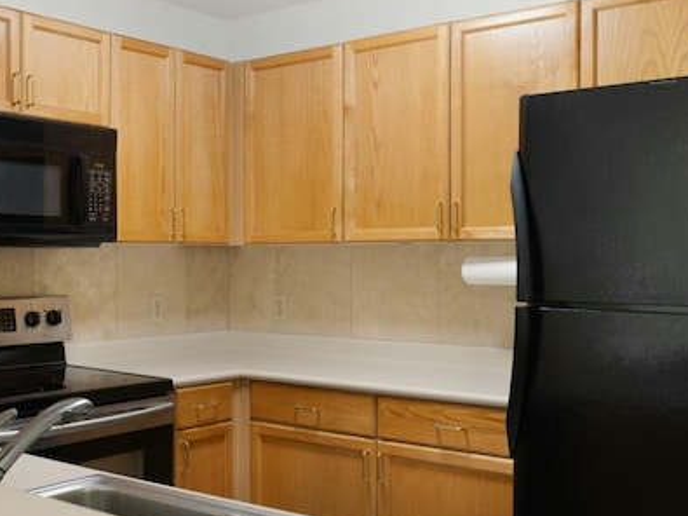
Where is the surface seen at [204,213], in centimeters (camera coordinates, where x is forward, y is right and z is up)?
(345, -56, 18)

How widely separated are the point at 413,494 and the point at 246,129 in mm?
1607

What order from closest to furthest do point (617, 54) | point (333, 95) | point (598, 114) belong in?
point (598, 114), point (617, 54), point (333, 95)

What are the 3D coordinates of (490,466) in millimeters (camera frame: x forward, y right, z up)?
(2648, 441, -631)

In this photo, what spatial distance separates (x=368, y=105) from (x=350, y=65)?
0.58ft

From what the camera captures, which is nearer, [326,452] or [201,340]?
[326,452]

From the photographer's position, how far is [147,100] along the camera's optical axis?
322cm

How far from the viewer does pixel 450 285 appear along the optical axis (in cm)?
335

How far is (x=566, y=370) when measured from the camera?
1.90m

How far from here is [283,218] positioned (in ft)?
11.2

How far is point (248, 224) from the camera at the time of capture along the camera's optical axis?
11.5 ft

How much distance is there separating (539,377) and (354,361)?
62.2 inches

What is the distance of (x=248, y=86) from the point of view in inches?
139

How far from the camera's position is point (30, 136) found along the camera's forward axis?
2.74m

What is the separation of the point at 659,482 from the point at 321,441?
1.42 m

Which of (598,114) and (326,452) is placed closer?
(598,114)

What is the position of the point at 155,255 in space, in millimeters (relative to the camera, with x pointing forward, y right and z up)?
(3648, -809, 12)

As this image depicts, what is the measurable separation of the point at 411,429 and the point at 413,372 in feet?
1.28

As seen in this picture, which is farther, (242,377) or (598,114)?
(242,377)

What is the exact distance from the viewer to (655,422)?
179 cm

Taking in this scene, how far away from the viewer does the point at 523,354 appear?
6.44ft

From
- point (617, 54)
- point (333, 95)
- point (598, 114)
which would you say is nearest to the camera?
point (598, 114)

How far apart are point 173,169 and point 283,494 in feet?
4.27
